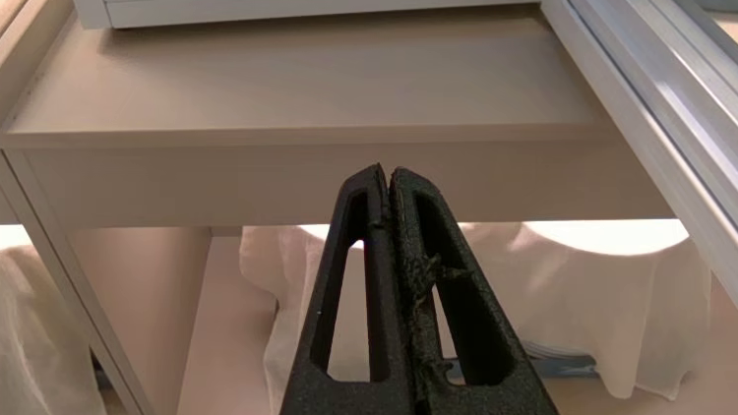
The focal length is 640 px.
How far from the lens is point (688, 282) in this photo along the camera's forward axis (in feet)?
2.335

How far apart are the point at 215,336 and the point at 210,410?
10.6cm

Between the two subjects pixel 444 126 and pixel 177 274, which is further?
pixel 177 274

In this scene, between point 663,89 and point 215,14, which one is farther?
point 215,14

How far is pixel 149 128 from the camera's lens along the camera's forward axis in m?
0.414

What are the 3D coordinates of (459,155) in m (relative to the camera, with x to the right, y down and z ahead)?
(0.059, -0.035, 0.438)

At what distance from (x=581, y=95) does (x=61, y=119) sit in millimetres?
347

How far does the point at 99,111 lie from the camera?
0.426 meters

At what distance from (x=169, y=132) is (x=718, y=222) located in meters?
0.315

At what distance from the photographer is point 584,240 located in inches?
26.51

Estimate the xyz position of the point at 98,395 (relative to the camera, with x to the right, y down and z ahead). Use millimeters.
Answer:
(-340, 236, 782)

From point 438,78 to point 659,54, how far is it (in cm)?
14.7

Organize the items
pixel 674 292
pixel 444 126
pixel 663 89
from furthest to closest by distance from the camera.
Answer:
pixel 674 292 > pixel 444 126 > pixel 663 89

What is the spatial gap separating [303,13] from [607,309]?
0.458 meters

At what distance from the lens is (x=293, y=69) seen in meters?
0.459

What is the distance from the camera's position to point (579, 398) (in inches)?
32.12

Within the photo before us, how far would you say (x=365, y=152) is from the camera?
430 mm

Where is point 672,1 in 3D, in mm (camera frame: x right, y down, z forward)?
(173, -118, 380)

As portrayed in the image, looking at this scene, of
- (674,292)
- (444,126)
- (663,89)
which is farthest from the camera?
(674,292)

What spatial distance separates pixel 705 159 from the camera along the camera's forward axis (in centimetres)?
30.5

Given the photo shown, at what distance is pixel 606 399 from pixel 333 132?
58.9 centimetres

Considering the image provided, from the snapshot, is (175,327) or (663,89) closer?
(663,89)

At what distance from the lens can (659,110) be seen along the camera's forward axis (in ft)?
1.113
